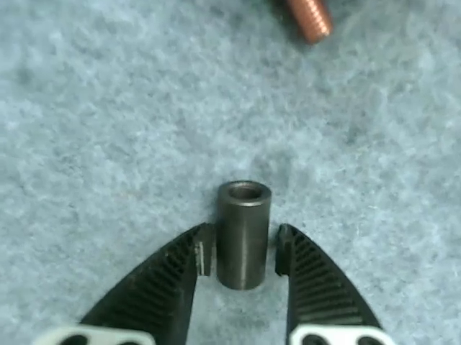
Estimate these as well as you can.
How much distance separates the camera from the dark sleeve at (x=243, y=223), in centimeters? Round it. 10 centimeters.
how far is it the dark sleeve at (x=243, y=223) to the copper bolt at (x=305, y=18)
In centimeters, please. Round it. 6 centimeters.
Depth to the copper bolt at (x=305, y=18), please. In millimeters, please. 88 millimeters.
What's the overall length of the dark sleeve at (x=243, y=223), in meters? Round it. 0.04 meters.
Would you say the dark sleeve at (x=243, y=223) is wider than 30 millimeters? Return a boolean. False
